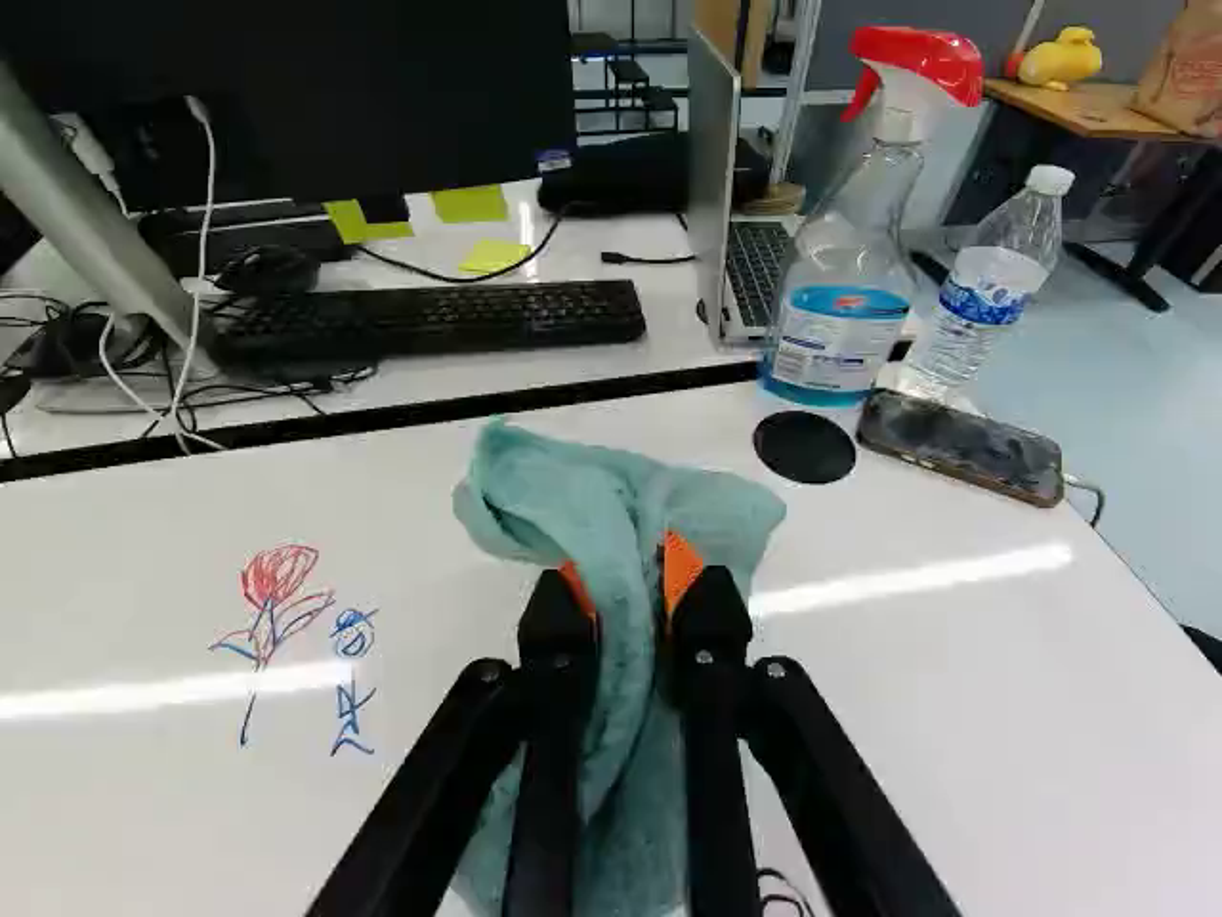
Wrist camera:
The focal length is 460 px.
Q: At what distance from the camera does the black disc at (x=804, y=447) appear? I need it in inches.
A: 16.2 in
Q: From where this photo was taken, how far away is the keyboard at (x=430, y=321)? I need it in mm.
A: 484 mm
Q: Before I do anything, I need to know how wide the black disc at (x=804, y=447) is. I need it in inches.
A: 3.5 in
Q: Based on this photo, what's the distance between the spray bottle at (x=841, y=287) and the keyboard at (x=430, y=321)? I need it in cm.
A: 39.9 cm
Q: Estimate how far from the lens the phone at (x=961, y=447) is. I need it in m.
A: 0.398 m
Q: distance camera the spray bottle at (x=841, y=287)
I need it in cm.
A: 36.0 cm
